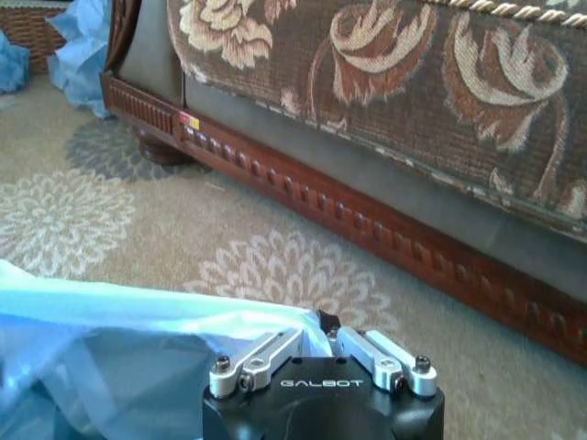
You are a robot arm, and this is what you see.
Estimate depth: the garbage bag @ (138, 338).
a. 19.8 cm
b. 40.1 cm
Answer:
a
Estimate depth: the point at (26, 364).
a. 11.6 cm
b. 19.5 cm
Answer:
b
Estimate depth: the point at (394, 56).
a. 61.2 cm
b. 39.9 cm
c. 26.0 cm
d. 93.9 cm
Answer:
b
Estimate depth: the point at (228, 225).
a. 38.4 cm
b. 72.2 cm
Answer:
b
